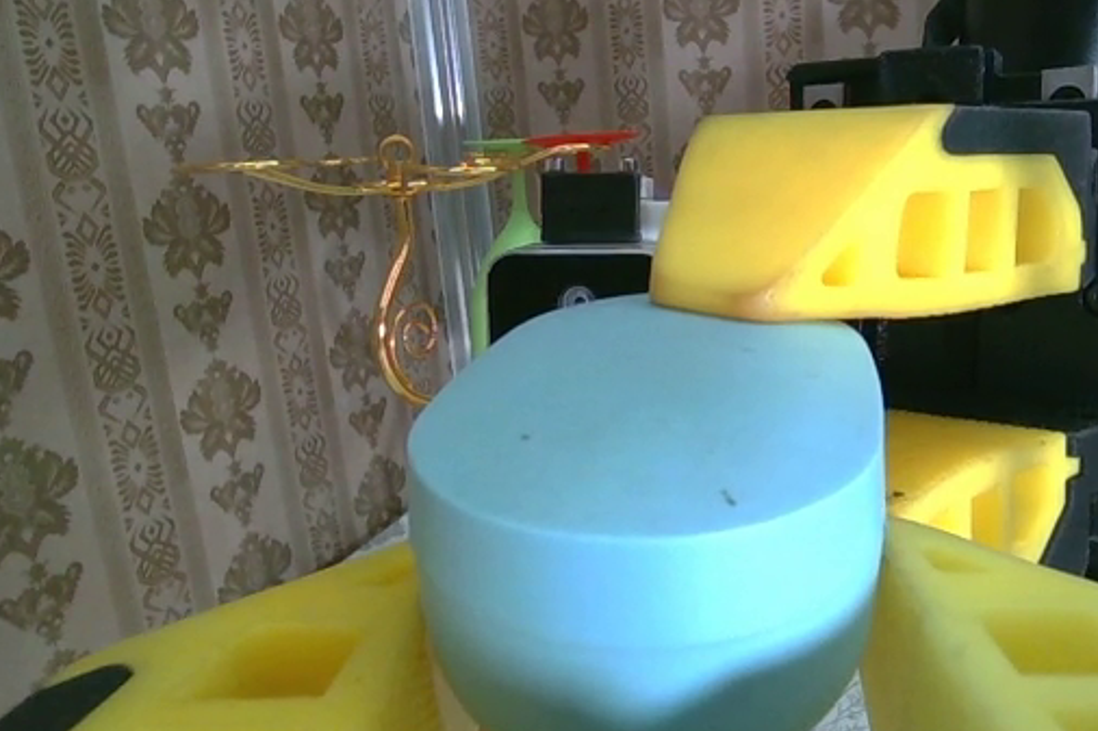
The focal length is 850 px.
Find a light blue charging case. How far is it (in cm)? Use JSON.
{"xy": [649, 482], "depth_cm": 6.0}
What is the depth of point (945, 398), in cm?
14.1
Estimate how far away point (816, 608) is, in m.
0.061
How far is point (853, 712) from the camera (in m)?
0.487
